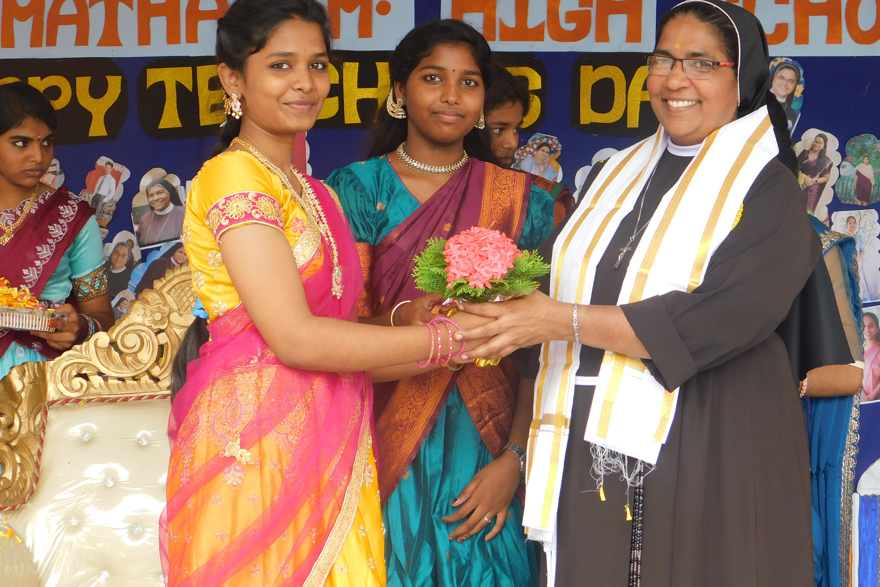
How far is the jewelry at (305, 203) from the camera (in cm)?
295.0
